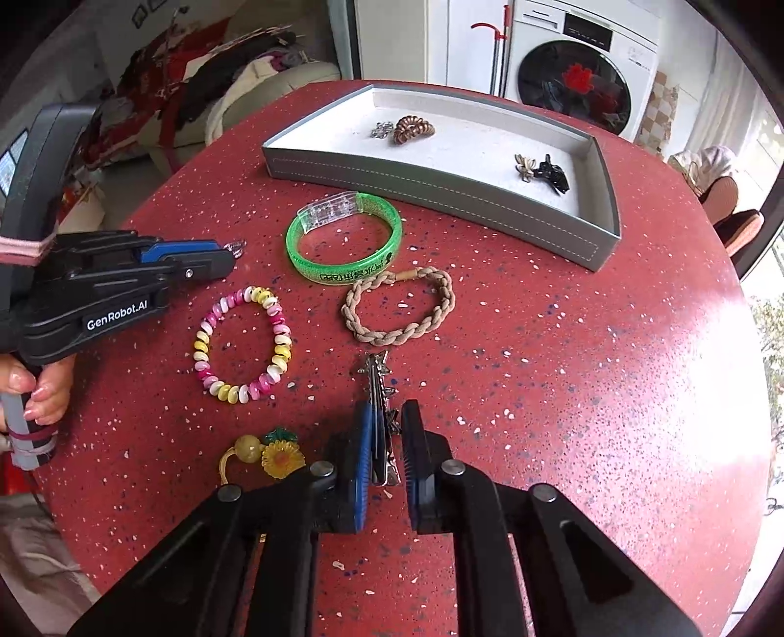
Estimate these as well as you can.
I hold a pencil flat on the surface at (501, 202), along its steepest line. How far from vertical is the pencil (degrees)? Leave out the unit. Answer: 3
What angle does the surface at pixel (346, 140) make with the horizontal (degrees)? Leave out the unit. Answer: 0
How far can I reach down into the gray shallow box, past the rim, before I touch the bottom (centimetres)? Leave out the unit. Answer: 3.1
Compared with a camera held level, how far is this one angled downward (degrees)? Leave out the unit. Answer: 58
